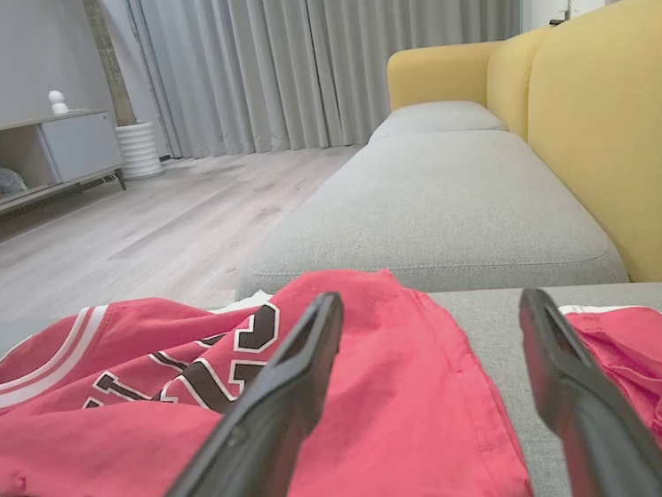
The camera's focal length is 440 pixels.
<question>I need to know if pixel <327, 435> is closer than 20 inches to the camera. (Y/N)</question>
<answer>Y</answer>
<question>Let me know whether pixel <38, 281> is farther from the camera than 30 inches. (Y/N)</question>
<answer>Y</answer>
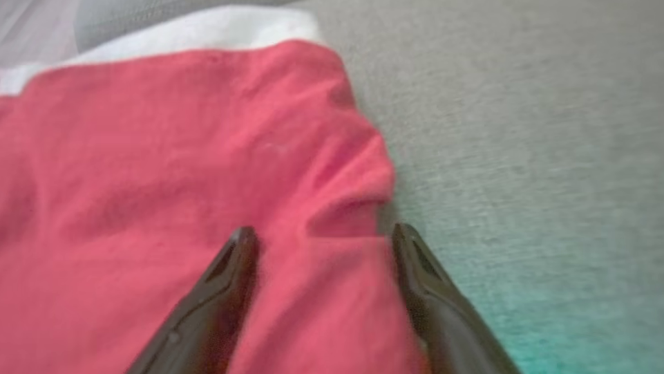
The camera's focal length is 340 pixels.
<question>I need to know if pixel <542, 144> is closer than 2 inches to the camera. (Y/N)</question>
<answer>N</answer>
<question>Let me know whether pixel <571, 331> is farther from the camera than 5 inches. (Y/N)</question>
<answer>N</answer>
